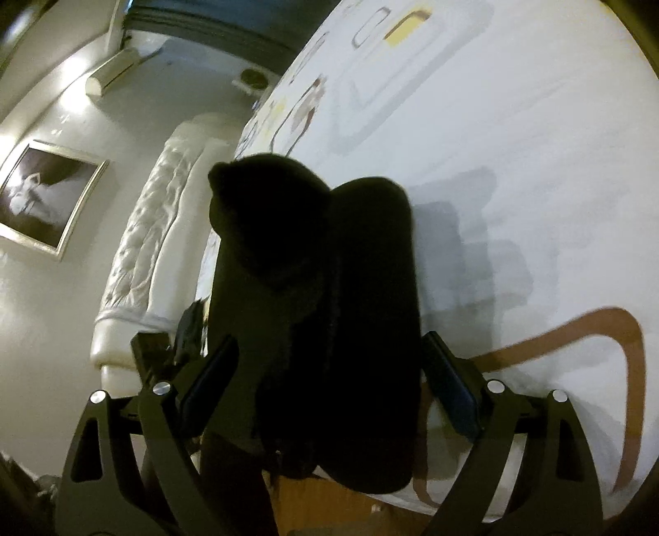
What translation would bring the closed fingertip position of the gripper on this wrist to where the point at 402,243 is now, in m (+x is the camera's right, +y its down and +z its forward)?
(0.038, -0.049, 0.003)

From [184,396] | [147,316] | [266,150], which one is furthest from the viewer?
[147,316]

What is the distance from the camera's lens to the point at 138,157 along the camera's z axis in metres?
1.44

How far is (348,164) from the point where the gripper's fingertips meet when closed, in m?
0.16

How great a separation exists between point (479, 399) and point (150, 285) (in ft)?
4.58

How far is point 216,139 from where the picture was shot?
152.1cm

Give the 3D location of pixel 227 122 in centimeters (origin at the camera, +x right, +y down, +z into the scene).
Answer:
(-82.1, -114.5, 165.6)

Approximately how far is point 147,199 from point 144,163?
55.9 cm

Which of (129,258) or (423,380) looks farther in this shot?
(129,258)

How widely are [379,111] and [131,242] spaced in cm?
148.1

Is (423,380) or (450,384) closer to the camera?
(450,384)

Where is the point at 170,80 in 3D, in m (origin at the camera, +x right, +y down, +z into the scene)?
(-1.784, -2.071, 1.796)

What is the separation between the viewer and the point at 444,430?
8.6 centimetres

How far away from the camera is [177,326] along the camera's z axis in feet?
3.42

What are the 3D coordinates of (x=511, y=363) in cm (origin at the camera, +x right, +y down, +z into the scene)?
(6.9, 3.7, 7.3)

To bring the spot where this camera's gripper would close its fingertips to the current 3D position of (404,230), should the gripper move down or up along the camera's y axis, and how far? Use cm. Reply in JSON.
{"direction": "up", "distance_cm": 5.6}

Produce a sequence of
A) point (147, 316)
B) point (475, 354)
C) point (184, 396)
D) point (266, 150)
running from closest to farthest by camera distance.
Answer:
1. point (184, 396)
2. point (475, 354)
3. point (266, 150)
4. point (147, 316)

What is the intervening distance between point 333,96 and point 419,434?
0.41 meters

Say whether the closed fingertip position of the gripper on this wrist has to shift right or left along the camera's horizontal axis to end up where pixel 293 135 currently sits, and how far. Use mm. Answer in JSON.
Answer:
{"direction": "left", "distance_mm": 74}

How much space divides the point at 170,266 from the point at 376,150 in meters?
1.29

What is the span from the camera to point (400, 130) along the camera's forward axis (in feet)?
0.55

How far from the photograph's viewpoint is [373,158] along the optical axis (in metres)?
0.19

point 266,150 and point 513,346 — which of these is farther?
point 266,150

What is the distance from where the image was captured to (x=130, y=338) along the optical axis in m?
0.90

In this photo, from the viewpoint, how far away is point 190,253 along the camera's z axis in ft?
3.97

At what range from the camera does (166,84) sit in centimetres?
175.7

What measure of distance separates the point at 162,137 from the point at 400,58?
225.2 cm
